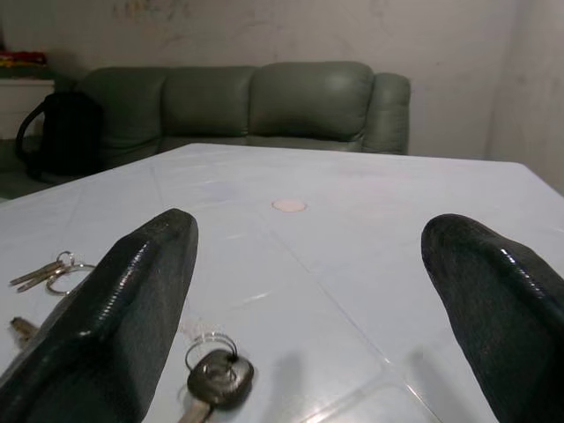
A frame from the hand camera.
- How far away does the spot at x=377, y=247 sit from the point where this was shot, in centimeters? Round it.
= 37
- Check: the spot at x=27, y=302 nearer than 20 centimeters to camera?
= No
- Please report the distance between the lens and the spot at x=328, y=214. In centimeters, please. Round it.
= 45
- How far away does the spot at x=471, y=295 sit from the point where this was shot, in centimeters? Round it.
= 8
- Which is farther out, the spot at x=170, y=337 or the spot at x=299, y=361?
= spot at x=299, y=361
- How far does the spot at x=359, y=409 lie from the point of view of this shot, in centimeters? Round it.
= 19
